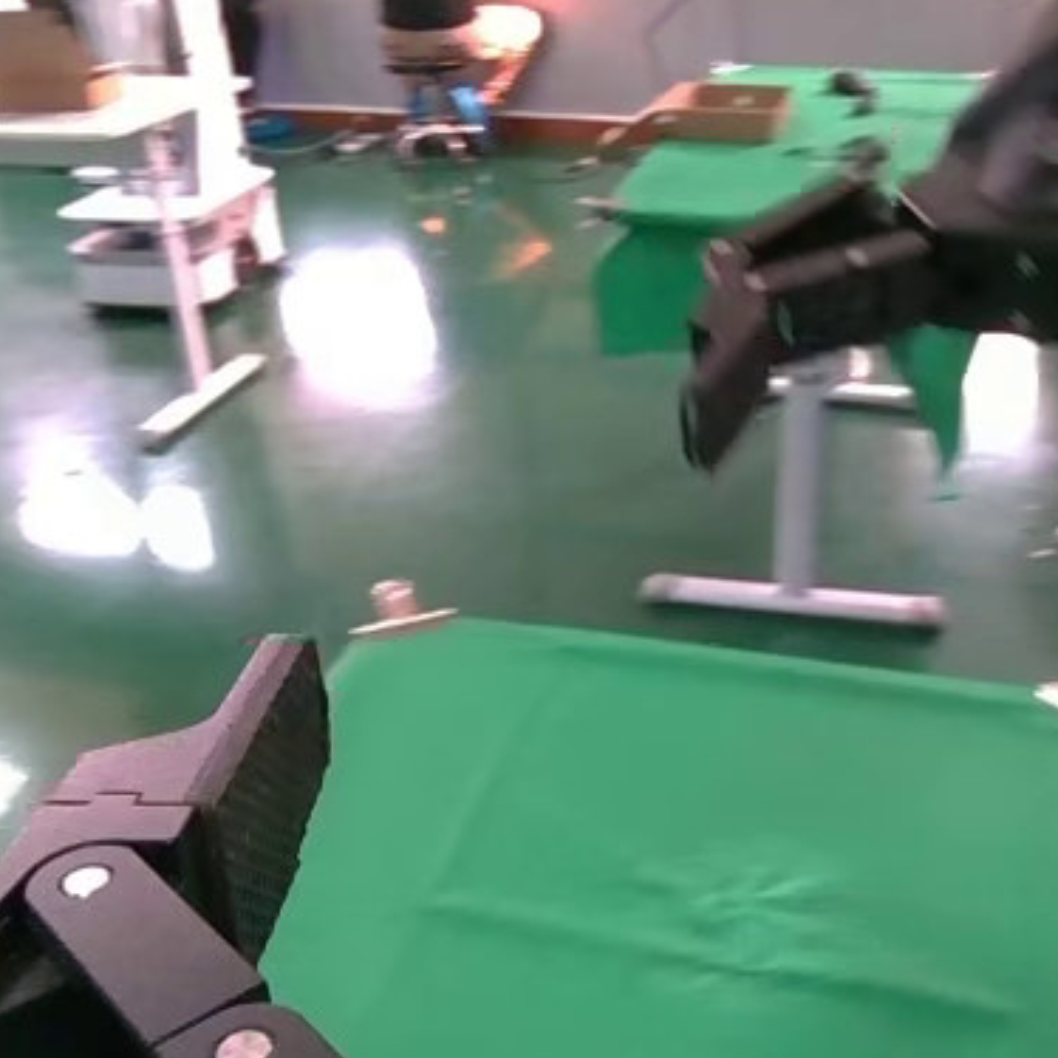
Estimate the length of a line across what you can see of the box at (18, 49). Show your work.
Physical span ≈ 19.5 cm
Edges: (17, 13), (20, 112)
Span in pixels = sqrt((20 - 17)^2 + (112 - 13)^2) = 99 px
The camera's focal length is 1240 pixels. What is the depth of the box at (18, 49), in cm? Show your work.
Distance from the camera = focal length * physical span / span in pixels = 1240 * 19.5 / 99 = 244.2 cm
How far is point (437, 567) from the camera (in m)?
2.42
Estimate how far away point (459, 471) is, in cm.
274.9
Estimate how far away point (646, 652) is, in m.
0.90
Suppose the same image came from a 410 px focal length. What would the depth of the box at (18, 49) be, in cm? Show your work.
Distance from the camera = focal length * physical span / span in pixels = 410 * 19.5 / 99 = 80.8 cm
